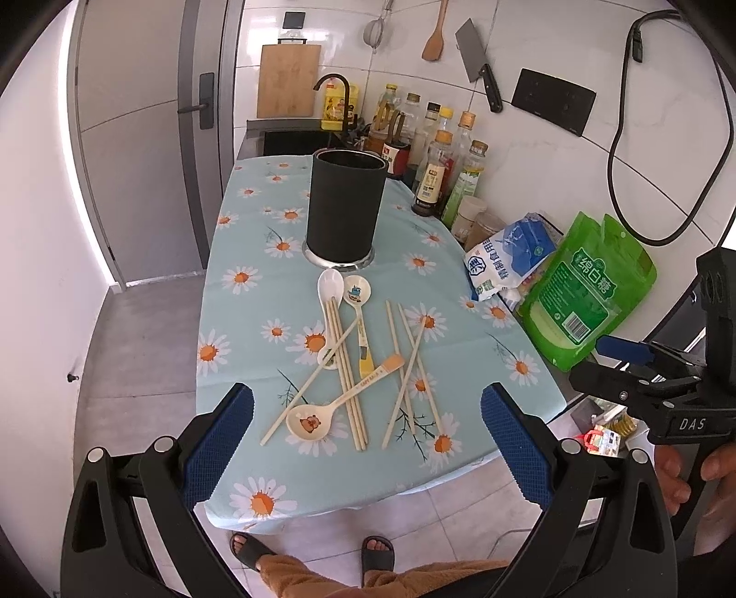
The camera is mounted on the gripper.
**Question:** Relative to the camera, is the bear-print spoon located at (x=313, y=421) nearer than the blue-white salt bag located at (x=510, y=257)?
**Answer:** yes

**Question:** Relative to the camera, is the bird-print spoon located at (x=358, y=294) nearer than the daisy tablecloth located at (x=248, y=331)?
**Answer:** no

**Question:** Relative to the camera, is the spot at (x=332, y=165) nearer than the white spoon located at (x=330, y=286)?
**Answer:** yes

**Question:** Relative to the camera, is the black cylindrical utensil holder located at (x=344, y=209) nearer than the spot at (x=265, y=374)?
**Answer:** no

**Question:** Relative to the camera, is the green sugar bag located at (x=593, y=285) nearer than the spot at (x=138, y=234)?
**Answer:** yes

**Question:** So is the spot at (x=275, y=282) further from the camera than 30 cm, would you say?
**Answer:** yes

